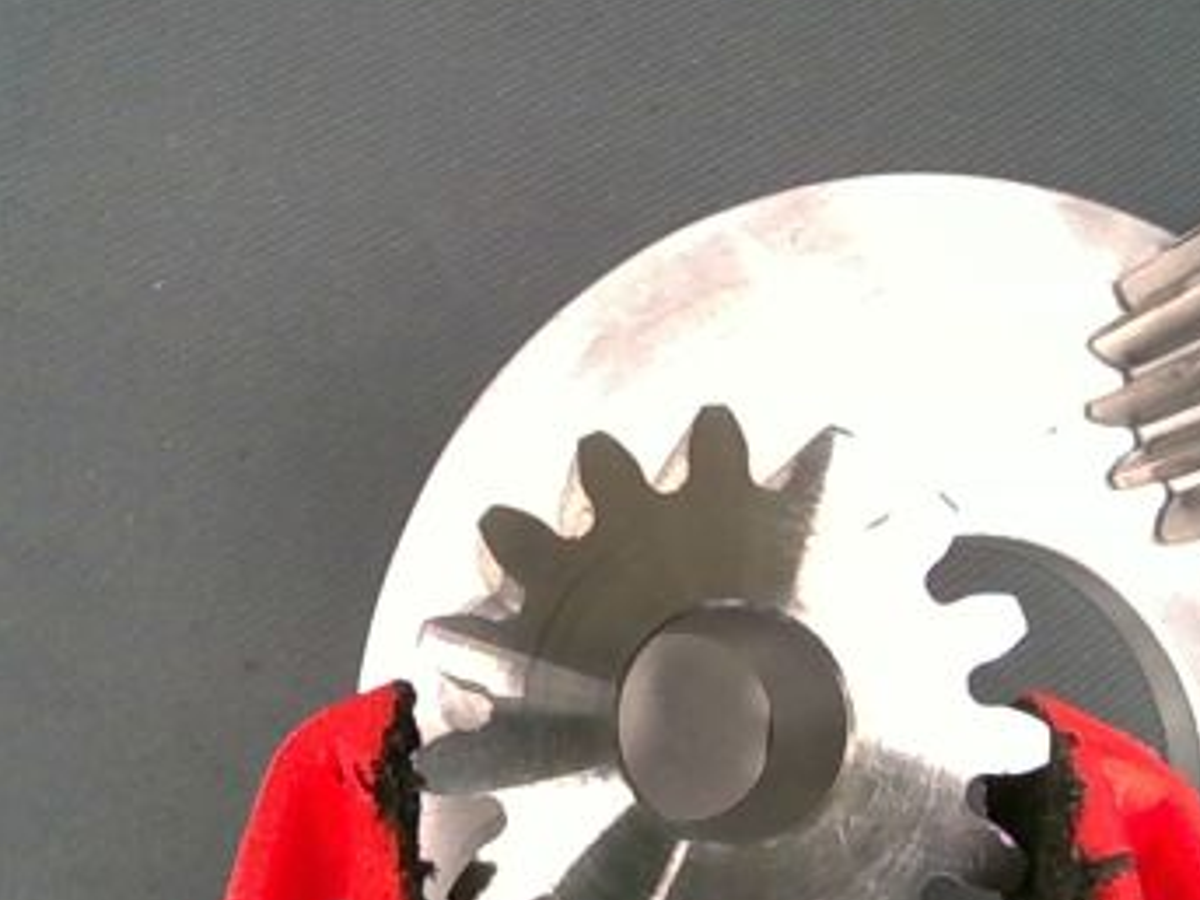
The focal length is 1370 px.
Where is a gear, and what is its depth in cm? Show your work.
Pixel: (799, 572)
Edge pixels: (432, 791), (965, 691)
Span in the image = √((965 − 432)² + (791 − 691)²) = 542 px
Physical span ≈ 3.5 cm
Depth = focal length × physical span ÷ span in the image = 1370 × 3.5 ÷ 542 = 8.8 cm
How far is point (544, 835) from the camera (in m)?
0.086
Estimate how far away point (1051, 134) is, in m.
0.171
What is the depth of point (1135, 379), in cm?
15.4
